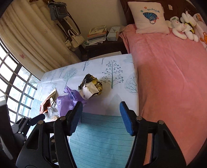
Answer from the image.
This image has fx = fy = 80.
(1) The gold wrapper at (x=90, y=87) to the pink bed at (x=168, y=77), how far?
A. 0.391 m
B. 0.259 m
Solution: A.
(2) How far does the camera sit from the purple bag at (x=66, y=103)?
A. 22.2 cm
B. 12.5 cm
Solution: A.
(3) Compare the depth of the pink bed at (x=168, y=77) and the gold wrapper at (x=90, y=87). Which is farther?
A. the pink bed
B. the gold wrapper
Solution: A.
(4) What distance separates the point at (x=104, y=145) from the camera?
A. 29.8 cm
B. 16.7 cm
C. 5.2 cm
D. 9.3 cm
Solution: B.
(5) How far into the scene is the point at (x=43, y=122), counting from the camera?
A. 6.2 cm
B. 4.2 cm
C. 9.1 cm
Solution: A.
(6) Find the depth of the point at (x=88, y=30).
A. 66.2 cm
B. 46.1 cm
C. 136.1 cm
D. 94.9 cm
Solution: D.
